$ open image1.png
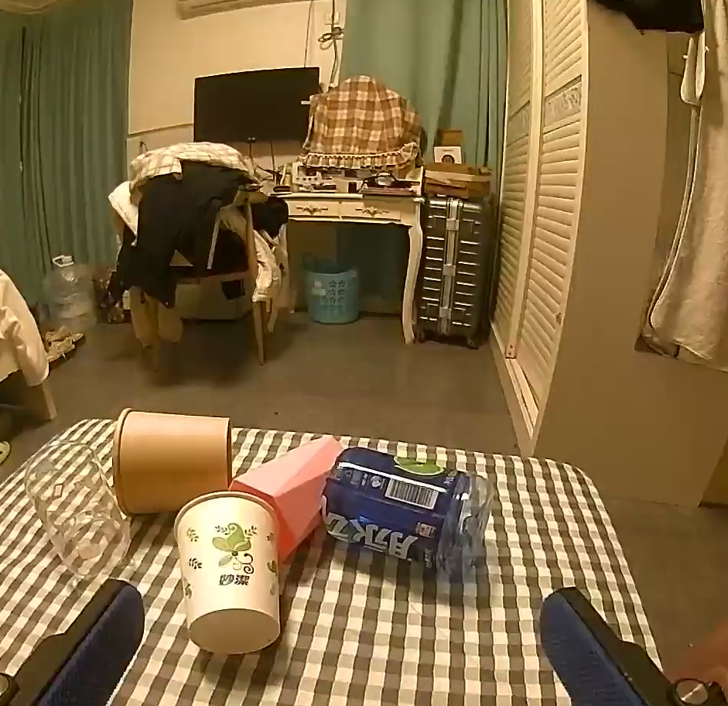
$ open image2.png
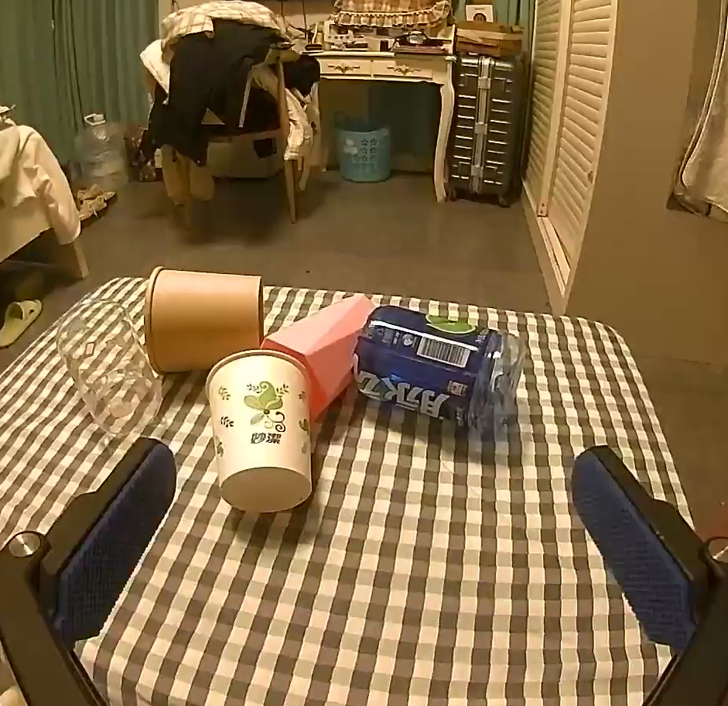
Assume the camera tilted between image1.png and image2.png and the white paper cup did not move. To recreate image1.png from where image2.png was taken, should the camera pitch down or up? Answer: up
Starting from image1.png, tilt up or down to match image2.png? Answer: down
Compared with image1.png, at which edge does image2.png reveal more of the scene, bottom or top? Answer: bottom
